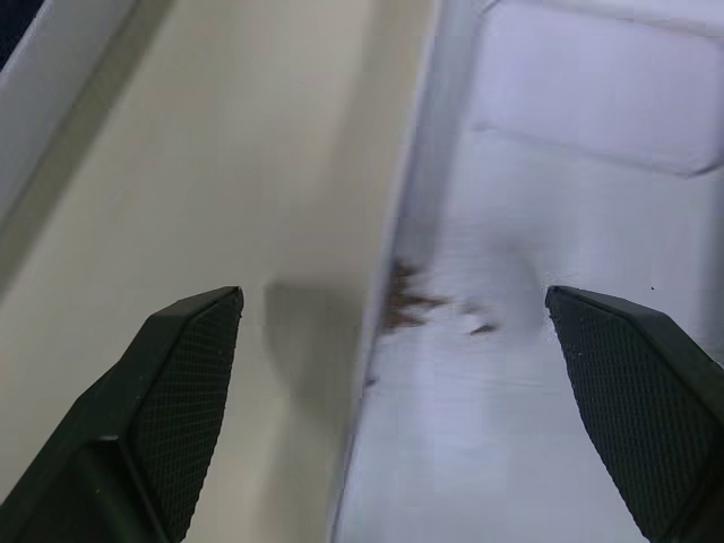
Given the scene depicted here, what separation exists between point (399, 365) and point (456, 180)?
0.172 feet

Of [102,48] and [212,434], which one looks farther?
[102,48]

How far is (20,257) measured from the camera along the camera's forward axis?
127 mm

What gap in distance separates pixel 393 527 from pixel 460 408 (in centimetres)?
3.2

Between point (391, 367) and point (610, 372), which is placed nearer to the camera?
point (610, 372)

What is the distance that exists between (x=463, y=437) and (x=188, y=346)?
0.071 m

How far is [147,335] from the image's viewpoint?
0.228ft

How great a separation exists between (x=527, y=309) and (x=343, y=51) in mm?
94

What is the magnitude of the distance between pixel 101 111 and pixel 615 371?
152 mm

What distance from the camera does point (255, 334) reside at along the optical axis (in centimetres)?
11.6

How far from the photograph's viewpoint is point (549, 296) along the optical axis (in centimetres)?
10.4

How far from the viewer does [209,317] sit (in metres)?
0.081

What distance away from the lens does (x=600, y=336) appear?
0.268ft

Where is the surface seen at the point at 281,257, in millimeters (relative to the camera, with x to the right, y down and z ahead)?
(-21, -4, 121)

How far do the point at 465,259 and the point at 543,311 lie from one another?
0.024 meters

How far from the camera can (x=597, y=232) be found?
120 millimetres

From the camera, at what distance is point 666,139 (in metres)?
0.125

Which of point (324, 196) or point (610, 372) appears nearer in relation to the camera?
point (610, 372)

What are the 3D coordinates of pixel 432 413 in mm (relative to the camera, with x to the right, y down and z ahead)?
(18, 35, 110)

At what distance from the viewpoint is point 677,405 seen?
6.2 centimetres

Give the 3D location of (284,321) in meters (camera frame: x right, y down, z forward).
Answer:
(-0.019, 0.013, 0.116)
